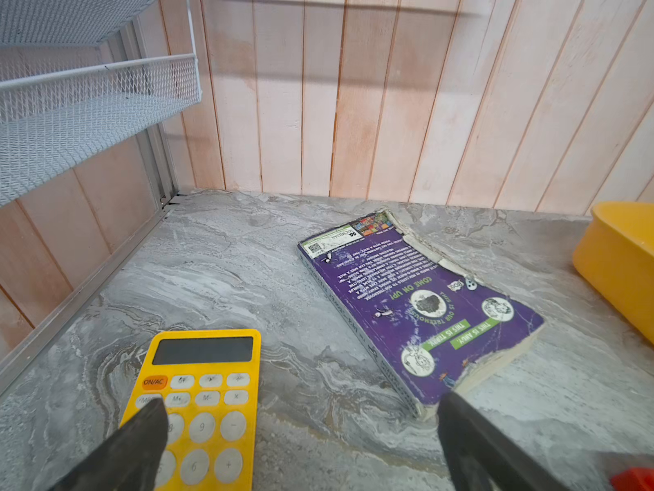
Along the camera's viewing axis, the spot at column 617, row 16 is 37 centimeters out.
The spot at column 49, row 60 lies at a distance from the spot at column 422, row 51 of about 43 centimeters.
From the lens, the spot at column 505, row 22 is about 38 centimeters away.
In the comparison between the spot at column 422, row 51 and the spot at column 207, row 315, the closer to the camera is the spot at column 207, row 315.
